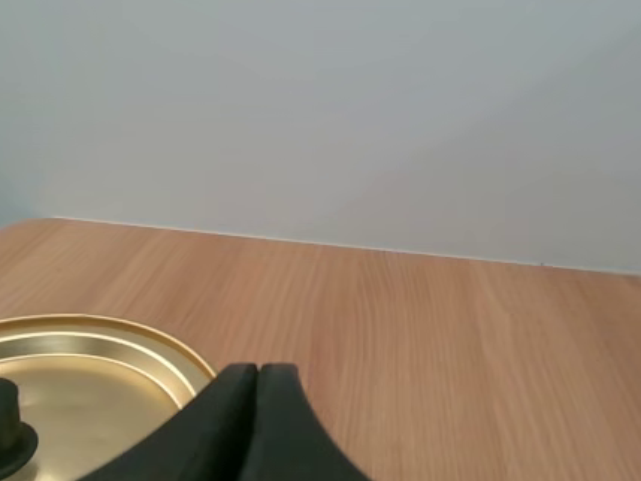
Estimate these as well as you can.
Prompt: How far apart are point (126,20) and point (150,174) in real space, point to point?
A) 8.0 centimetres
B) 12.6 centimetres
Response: B

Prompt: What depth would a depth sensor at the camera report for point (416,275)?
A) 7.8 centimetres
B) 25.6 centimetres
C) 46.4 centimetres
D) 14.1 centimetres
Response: C

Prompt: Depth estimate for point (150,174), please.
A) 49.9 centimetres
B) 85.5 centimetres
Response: A

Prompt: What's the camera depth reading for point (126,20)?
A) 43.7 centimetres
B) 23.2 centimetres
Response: A

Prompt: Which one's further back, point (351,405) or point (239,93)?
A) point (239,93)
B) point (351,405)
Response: A

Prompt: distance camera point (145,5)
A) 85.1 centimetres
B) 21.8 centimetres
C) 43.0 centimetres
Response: C

